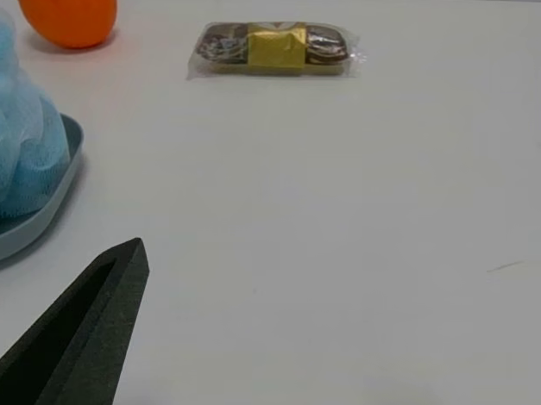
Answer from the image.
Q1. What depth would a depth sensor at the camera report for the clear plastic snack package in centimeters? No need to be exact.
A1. About 42 centimetres.

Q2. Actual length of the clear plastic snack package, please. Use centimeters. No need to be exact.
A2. About 12 centimetres.

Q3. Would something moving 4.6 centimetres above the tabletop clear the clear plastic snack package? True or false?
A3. True.

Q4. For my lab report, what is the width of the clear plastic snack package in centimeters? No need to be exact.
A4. About 4 centimetres.

